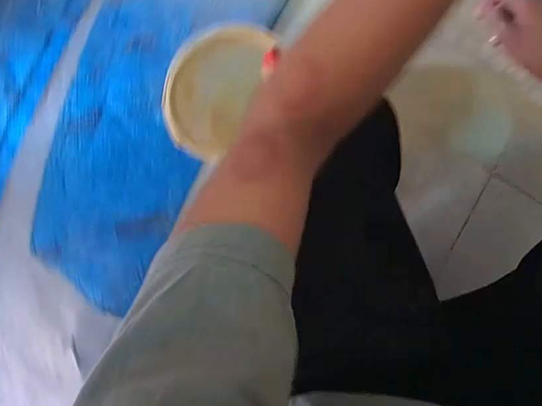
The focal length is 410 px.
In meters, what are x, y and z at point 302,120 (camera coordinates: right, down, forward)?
(0.016, -0.044, 0.214)

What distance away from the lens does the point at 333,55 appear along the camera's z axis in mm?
200

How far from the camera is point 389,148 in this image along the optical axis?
1.300 feet

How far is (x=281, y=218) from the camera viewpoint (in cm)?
20.4

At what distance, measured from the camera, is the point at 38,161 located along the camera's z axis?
81.9cm

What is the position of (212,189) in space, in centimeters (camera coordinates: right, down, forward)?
(-3.1, -0.7, 21.3)

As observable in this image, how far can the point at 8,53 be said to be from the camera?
2.862 feet

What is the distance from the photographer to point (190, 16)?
73.0 centimetres

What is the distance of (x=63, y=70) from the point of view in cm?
80.8

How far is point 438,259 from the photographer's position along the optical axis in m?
0.603

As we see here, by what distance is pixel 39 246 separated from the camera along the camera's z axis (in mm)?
813

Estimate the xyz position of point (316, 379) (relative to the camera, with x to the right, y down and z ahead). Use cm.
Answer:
(4.2, 18.4, 39.5)
